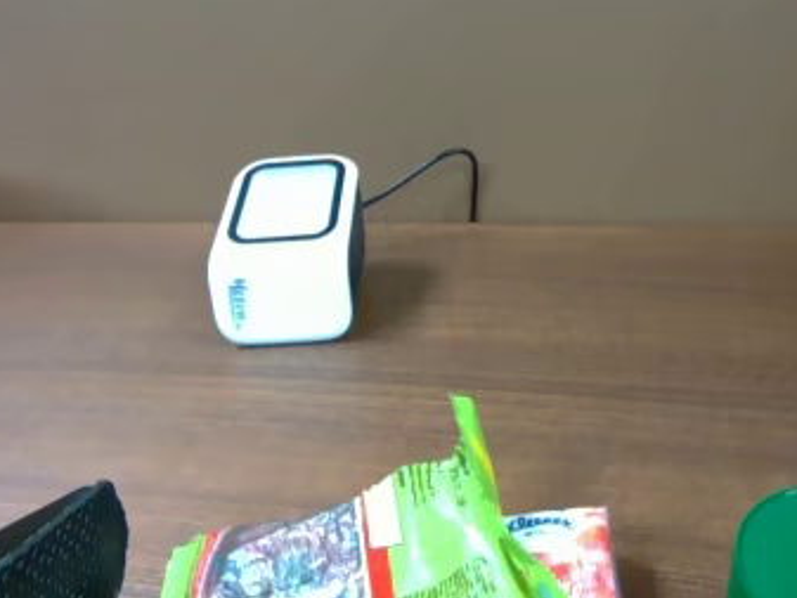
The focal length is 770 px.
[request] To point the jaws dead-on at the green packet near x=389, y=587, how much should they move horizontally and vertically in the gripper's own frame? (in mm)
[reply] 38 left; 151 down
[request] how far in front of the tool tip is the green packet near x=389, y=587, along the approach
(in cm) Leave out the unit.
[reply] 12.4
